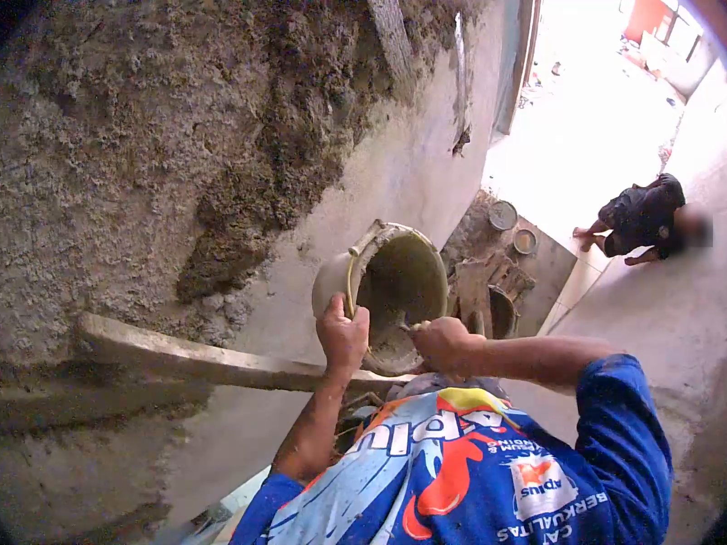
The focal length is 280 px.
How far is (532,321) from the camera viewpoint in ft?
6.08

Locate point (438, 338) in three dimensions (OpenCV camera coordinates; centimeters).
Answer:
(11.5, 10.0, 41.1)

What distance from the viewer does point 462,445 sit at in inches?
9.07

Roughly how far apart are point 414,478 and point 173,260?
0.43 m

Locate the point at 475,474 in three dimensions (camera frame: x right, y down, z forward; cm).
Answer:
(9.8, 17.0, 17.7)

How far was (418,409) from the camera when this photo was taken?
1.200ft

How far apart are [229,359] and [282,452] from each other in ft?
0.59

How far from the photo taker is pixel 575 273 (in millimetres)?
1740

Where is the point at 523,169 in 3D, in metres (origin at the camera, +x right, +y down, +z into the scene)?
(1.187, -0.780, 1.726)

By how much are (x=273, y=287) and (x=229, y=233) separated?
0.20 metres

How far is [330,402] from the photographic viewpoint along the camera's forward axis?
1.249 ft

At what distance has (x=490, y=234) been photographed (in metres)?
2.05

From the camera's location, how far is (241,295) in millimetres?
520

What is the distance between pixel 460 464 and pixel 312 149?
1.664ft

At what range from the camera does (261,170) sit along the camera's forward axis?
1.352 feet

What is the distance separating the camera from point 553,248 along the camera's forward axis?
1.85m

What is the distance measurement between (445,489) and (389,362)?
1.163 feet
